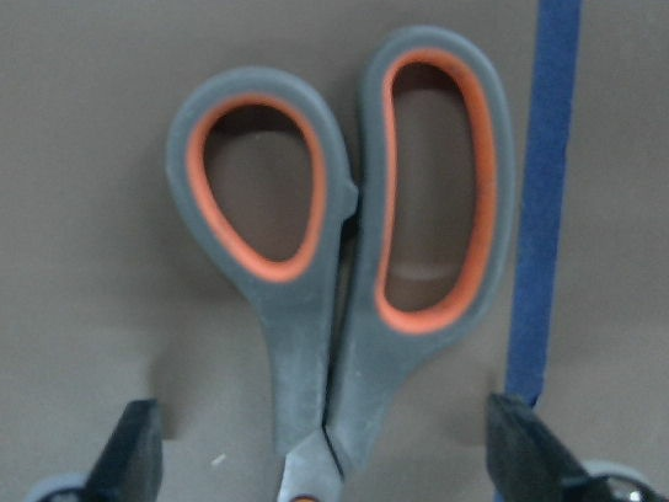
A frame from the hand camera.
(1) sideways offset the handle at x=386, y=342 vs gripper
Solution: right 1.5cm
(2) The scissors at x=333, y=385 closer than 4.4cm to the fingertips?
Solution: yep
